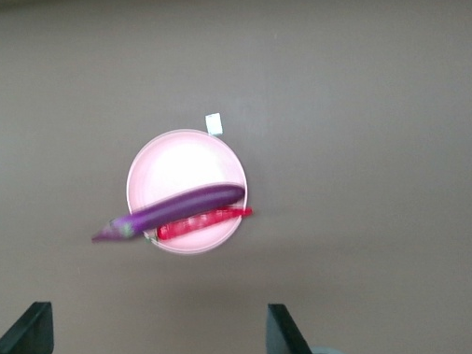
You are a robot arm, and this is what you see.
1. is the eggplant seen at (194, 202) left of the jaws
no
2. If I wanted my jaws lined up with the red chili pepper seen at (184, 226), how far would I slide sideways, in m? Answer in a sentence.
The lateral shift required before the jaws line up with the red chili pepper seen at (184, 226) is 0.010 metres right.
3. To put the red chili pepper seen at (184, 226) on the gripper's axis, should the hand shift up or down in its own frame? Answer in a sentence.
In the tool frame, pointing straight at the red chili pepper seen at (184, 226) requires the gripper to move down.
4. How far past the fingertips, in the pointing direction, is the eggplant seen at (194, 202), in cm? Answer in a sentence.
To be level with the eggplant seen at (194, 202), the gripper must still advance 40.2 centimetres.
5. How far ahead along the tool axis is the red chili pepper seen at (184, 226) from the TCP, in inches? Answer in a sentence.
Depth-wise, along the approach, the red chili pepper seen at (184, 226) lies in front of the fingers by 16.6 inches.
